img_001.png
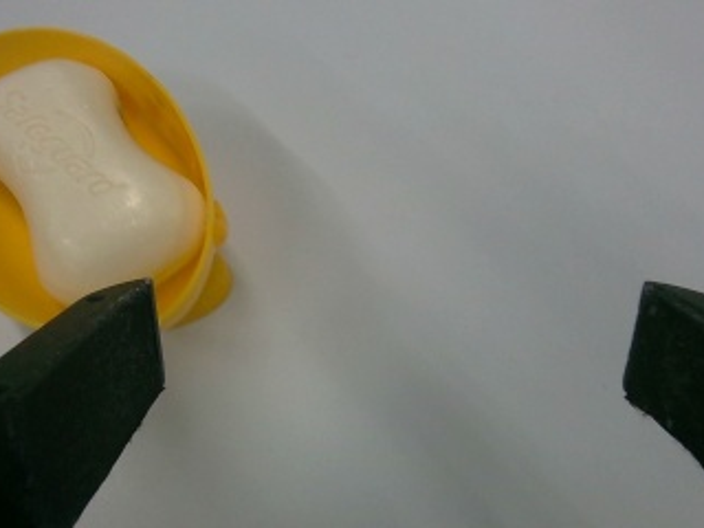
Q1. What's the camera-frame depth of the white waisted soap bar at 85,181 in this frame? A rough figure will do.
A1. 5 inches

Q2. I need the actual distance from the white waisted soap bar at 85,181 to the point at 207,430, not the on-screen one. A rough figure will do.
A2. 3 inches

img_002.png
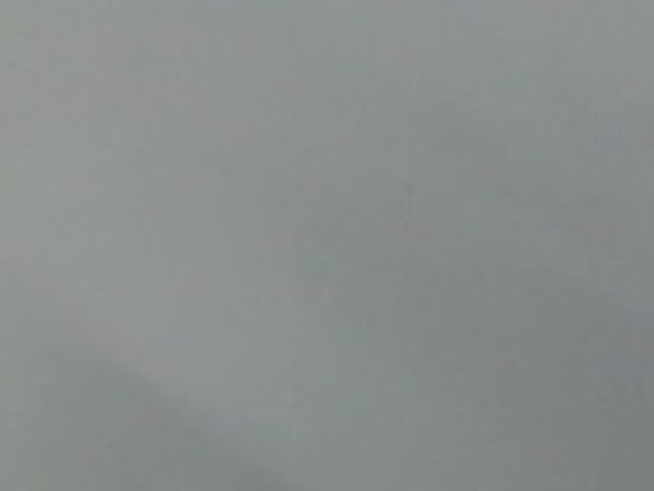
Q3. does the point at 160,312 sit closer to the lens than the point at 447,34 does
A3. yes

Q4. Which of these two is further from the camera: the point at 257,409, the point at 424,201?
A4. the point at 424,201

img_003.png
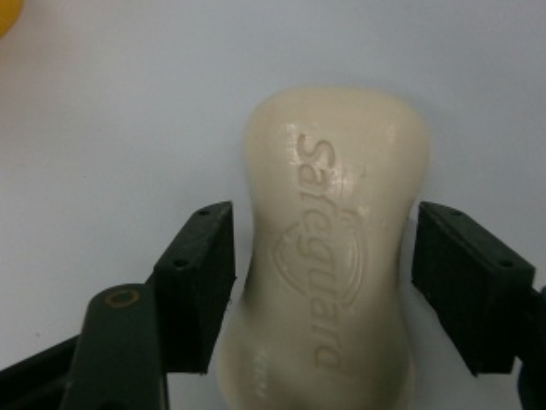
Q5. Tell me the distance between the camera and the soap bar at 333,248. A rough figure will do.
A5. 3 inches

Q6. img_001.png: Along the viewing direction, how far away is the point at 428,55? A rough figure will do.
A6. 10 inches

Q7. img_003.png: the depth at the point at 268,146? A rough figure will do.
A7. 3 inches

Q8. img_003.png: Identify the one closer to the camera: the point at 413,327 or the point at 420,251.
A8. the point at 420,251

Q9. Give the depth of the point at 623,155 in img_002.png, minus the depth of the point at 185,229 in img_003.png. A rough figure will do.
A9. 5 inches

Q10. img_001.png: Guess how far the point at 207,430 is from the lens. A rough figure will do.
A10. 6 inches

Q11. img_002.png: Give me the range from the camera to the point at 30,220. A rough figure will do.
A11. 7 inches

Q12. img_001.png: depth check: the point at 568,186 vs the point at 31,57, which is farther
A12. the point at 568,186

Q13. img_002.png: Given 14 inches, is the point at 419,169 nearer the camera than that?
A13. yes

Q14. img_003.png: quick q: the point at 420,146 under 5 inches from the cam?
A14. yes

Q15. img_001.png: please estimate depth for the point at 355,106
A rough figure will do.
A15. 9 inches

